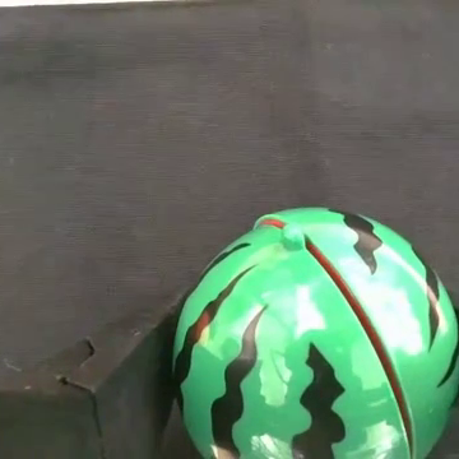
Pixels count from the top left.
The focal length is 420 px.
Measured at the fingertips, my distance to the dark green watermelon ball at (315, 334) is 43 millimeters.
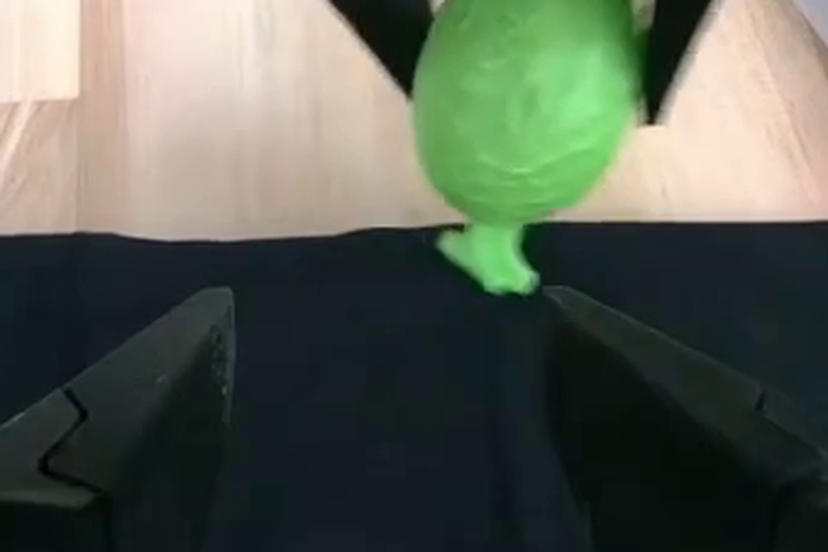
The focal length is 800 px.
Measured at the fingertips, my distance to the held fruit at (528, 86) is 69 millimeters.
